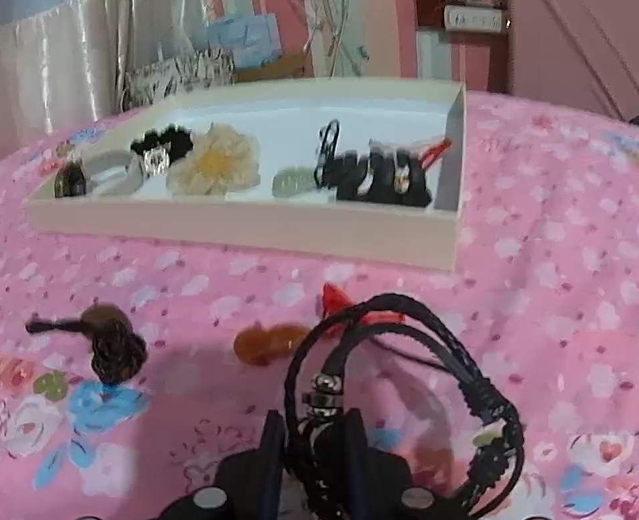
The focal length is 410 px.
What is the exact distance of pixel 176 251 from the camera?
23.4cm

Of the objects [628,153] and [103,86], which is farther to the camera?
[103,86]

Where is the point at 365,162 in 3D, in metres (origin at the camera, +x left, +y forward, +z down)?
(-0.024, 0.205, -0.050)

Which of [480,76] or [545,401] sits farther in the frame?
[480,76]

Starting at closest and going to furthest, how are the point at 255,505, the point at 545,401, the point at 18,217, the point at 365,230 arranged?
the point at 255,505 < the point at 545,401 < the point at 365,230 < the point at 18,217

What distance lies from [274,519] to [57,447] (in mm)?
116

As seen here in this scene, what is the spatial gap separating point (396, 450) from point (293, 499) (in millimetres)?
38

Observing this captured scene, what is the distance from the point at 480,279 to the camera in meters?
0.18

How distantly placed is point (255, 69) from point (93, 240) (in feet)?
2.38

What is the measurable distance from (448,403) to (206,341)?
0.11 m

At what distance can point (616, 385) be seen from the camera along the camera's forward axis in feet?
0.41

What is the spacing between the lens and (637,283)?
16.6 cm

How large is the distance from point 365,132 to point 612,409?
28.5cm

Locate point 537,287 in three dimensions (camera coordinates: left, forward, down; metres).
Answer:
(-0.103, 0.174, 0.010)

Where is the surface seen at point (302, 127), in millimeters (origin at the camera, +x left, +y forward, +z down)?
(15, 364, -122)

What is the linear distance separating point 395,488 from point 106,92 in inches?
31.38

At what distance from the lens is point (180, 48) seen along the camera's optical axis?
37.27 inches

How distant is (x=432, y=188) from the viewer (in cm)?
25.5

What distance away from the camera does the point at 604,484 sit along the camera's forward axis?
9.7 centimetres

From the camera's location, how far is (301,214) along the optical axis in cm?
19.8

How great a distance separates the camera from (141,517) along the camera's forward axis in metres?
0.11

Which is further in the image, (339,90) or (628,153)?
(339,90)

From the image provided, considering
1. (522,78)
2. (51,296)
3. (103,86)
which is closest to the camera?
(51,296)
